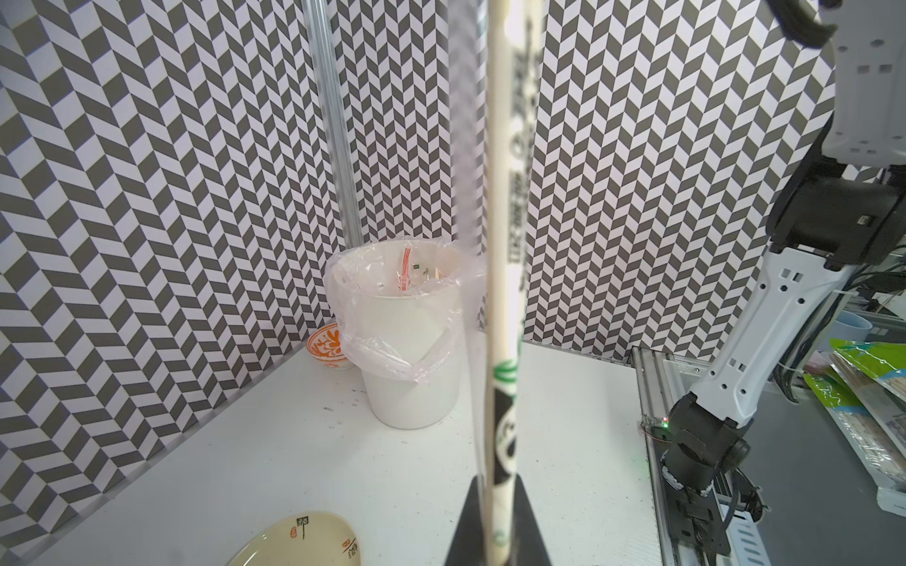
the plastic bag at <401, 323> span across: 7 inches
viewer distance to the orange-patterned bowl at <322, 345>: 24 inches
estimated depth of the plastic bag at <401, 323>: 15 inches
